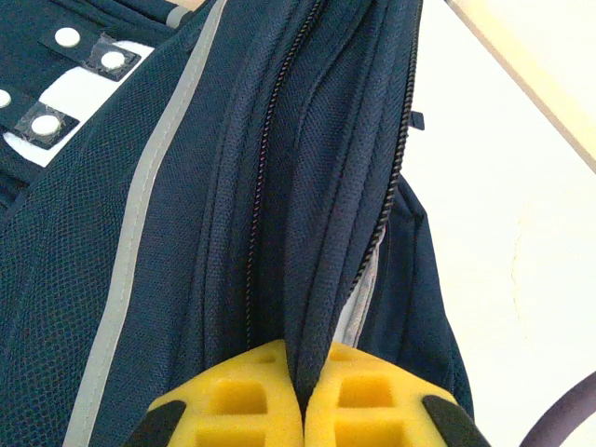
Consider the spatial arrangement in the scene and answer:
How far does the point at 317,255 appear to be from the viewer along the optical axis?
7.6 cm

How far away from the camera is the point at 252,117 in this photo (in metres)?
0.10

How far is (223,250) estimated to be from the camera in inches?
3.73

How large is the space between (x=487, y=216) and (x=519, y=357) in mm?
150

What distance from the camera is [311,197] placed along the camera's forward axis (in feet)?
0.27

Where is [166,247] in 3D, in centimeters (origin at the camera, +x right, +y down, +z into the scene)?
(-4.0, 0.7, 11.2)

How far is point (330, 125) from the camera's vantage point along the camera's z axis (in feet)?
0.28

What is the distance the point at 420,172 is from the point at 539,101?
326 millimetres

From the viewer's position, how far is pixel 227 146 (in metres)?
0.10

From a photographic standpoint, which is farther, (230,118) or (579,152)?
(579,152)

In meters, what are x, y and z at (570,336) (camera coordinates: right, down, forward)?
(0.277, 0.116, 0.369)

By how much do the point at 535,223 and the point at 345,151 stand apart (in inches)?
17.51

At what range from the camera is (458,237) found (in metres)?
0.38

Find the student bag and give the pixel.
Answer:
[84, 279]

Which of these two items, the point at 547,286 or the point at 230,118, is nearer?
the point at 230,118

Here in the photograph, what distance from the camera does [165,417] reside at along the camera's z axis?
5.9 centimetres

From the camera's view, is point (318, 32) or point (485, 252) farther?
point (485, 252)

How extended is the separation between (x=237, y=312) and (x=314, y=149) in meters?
0.05
